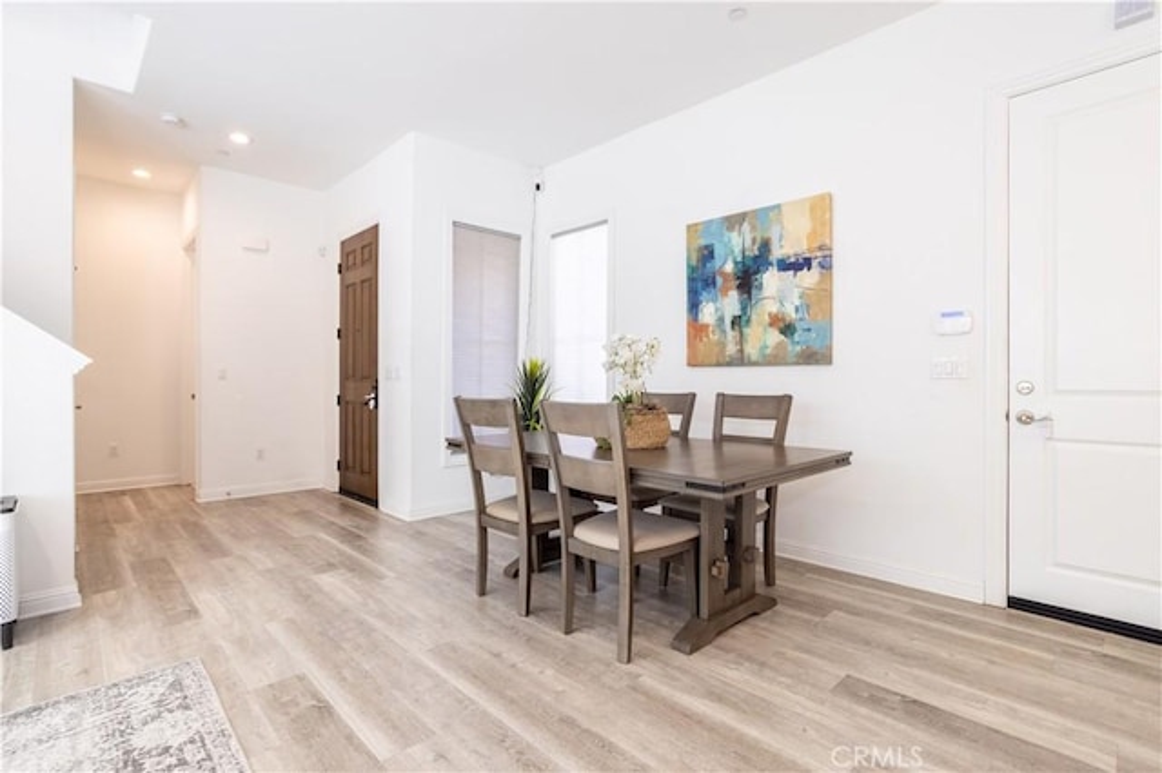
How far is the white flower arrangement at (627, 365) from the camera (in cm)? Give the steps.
Edges: (628, 335), (628, 404)
Physical size ≈ 31.3 cm
Apparent size = 404 - 335 = 69 px
Focal length ≈ 570 px
Distance from the camera = focal length × physical size / apparent size = 570 × 31.3 / 69 = 258.6 cm
